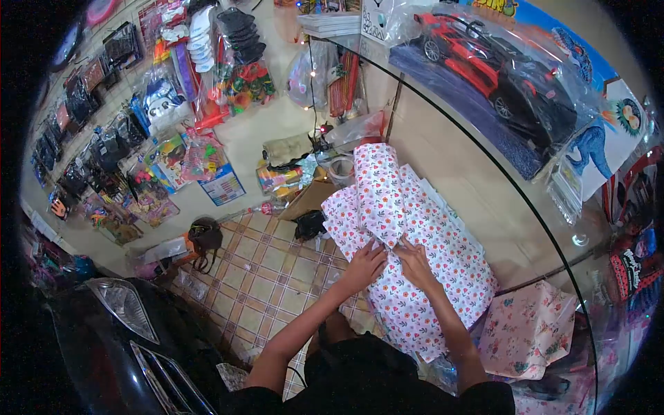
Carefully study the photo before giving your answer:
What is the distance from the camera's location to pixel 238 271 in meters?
1.395

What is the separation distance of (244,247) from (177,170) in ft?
2.630

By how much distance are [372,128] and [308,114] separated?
0.620 meters

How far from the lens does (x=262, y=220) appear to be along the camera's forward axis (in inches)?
63.49

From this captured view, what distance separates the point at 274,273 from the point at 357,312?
64.4 cm

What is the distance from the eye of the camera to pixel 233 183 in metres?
1.324

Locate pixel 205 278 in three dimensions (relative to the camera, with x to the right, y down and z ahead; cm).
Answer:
(-109.2, 56.6, 131.4)

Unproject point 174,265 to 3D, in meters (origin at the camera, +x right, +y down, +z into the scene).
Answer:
(-1.372, 0.481, 1.237)

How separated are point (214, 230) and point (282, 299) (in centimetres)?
75.7

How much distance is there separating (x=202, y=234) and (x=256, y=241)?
1.509ft

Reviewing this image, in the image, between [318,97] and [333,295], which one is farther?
[318,97]

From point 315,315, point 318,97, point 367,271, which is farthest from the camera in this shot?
point 318,97

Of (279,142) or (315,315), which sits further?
(279,142)

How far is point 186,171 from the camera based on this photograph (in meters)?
0.933

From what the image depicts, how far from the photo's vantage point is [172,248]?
121.4 centimetres

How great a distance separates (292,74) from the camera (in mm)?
742

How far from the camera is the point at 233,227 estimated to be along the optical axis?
5.001 ft

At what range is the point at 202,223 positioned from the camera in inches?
54.66

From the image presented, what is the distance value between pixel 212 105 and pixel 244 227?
42.11 inches

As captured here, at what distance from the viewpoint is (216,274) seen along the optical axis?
1364mm

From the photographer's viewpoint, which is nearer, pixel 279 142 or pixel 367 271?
pixel 367 271

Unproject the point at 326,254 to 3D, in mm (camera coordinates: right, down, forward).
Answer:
(-145, 361, 1528)

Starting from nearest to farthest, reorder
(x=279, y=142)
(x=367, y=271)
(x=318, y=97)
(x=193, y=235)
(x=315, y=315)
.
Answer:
(x=315, y=315) → (x=367, y=271) → (x=318, y=97) → (x=279, y=142) → (x=193, y=235)
